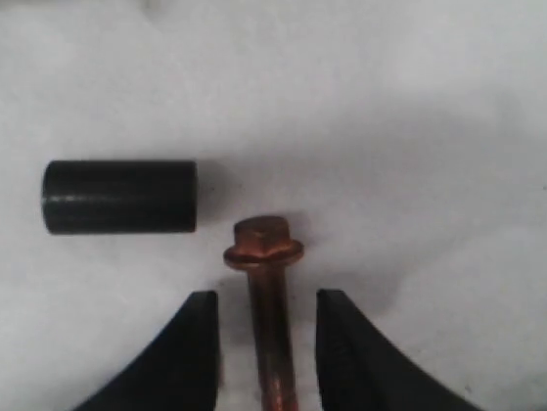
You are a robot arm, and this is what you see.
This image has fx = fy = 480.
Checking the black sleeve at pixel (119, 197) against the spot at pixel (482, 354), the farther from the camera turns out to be the spot at pixel (482, 354).
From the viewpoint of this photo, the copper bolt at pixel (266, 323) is 0.133 m away.
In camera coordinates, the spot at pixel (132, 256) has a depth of 0.140 m.
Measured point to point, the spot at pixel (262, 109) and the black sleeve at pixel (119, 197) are 0.047 m apart.
